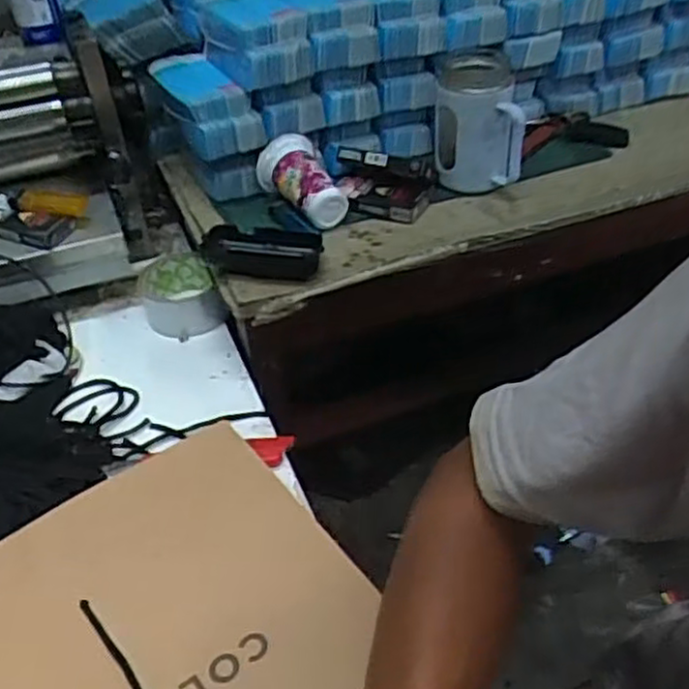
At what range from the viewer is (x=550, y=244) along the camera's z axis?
764mm

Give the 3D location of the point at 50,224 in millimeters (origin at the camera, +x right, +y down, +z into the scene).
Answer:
(-293, -119, 728)

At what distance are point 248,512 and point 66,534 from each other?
0.405 ft

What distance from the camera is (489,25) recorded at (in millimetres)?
780

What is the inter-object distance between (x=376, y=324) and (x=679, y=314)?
0.452 metres

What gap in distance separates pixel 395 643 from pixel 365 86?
580 mm

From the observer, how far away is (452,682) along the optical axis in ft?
1.210

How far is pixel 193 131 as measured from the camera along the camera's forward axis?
76.4 centimetres

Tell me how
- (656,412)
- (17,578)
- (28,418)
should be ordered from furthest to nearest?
1. (28,418)
2. (17,578)
3. (656,412)

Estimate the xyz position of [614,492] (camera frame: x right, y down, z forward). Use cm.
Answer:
(13.7, 7.5, 37.2)

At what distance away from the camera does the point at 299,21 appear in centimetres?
71.3

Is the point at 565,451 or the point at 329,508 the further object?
the point at 329,508

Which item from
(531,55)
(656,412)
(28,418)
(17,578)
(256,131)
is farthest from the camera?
(531,55)

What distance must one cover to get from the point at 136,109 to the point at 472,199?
14.40 inches

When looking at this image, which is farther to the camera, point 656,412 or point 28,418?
point 28,418

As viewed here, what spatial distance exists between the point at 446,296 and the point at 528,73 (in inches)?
11.71

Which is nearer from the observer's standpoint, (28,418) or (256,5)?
(28,418)

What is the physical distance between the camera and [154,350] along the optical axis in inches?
28.97

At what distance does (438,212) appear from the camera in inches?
29.71

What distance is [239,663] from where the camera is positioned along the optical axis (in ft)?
1.441

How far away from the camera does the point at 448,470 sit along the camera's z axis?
457 millimetres

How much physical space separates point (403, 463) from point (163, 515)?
0.946 metres

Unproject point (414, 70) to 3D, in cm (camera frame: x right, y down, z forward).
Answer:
(7.6, -29.6, 78.6)
